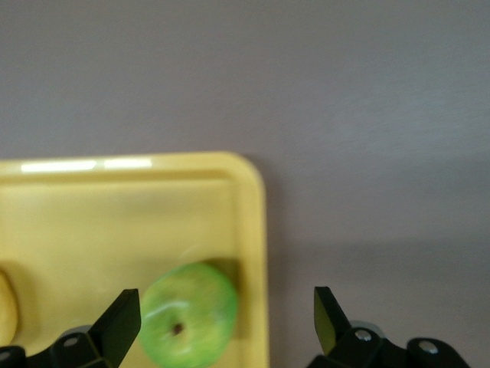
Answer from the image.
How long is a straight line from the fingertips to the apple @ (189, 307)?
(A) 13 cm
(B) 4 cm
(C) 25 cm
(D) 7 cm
(D) 7 cm
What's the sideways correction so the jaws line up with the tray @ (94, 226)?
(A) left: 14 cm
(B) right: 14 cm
(A) left: 14 cm
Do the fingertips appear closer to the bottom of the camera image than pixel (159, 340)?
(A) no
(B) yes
(A) no
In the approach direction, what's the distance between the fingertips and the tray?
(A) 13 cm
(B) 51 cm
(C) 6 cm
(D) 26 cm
(A) 13 cm
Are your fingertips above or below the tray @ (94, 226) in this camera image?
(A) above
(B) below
(B) below
